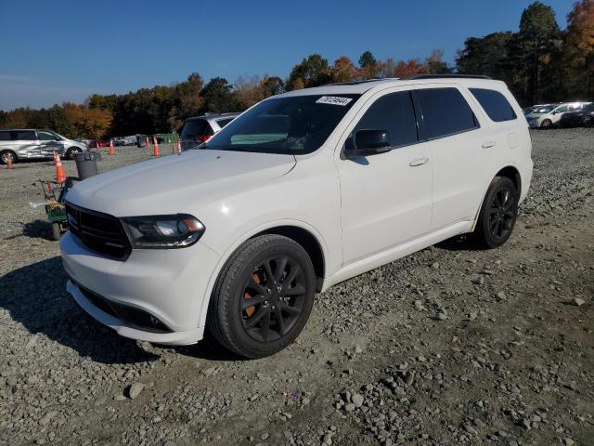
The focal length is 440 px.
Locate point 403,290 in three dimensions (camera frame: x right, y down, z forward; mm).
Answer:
(949, 601, 3973)

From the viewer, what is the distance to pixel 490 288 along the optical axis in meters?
3.96

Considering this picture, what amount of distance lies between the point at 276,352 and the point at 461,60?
7247 centimetres

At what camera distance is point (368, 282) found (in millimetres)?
4164

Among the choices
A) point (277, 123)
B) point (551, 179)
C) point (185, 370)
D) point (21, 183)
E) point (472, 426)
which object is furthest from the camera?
point (21, 183)

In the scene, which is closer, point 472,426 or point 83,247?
point 472,426

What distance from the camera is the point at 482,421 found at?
233cm

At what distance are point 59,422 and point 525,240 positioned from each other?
195 inches

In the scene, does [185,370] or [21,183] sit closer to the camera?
[185,370]

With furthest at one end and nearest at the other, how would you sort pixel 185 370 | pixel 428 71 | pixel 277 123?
pixel 428 71, pixel 277 123, pixel 185 370

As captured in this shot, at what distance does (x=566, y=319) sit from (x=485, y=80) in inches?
108

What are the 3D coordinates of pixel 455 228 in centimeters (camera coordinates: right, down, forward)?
(153, 5, 429)

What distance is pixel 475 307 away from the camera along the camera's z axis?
11.9ft

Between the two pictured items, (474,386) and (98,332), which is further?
(98,332)

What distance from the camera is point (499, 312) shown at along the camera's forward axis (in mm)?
3514

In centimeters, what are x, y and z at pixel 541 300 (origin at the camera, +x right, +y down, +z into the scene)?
(203, 64, 369)

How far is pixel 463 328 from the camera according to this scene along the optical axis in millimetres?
3293

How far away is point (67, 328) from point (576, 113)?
2997 centimetres

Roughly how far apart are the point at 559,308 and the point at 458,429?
1.84 metres

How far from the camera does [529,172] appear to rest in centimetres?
512

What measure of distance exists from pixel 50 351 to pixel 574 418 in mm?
3322

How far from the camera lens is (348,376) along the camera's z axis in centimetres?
277

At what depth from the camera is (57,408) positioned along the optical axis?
259 centimetres
